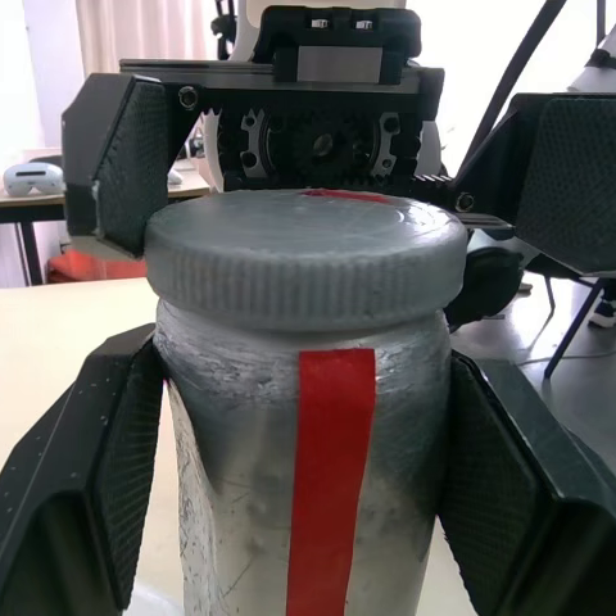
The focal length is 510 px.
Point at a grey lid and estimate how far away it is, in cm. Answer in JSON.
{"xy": [263, 259], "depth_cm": 6.4}
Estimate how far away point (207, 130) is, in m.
0.129
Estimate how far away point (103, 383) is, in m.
0.076
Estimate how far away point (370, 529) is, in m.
0.076
